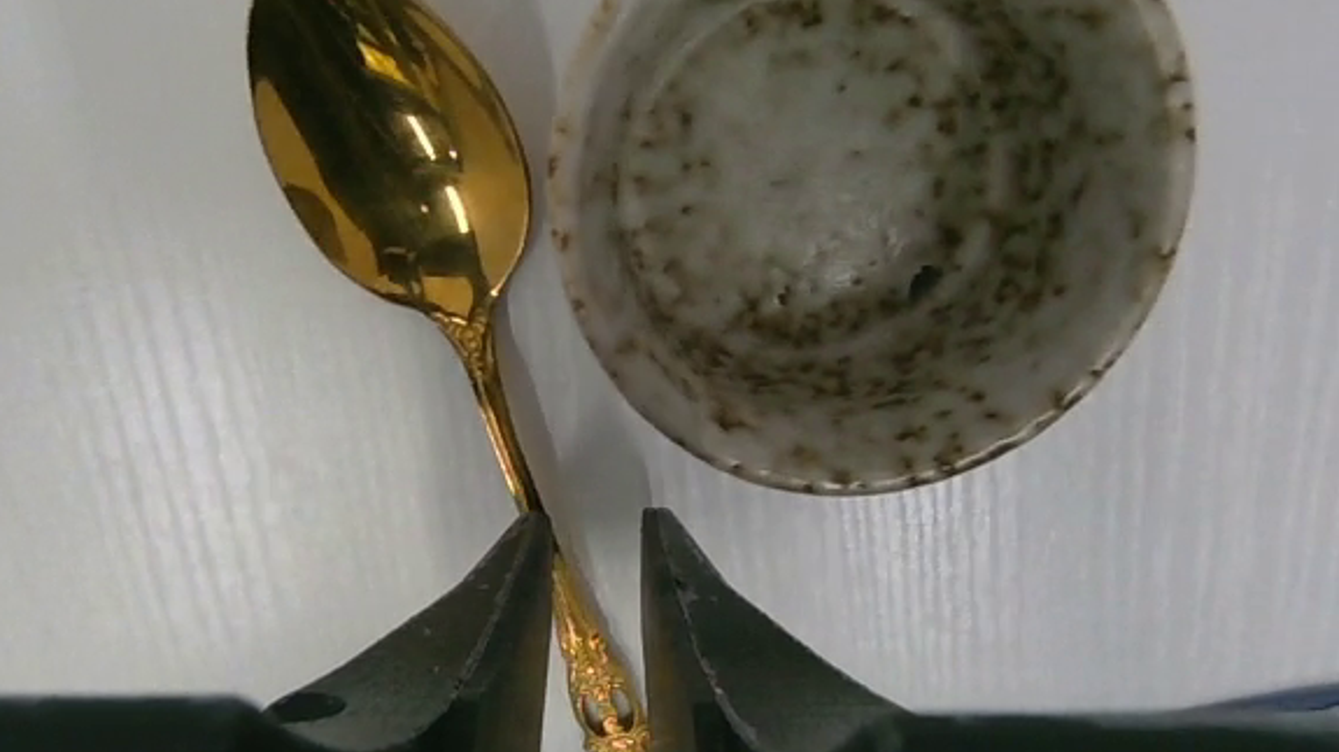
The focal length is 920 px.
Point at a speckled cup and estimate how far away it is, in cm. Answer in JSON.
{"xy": [874, 164], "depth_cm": 13.1}
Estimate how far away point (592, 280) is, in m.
0.10
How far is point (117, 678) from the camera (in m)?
0.16
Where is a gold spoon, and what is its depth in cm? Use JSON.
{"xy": [390, 131], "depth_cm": 12.0}
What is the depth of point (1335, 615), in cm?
15.8
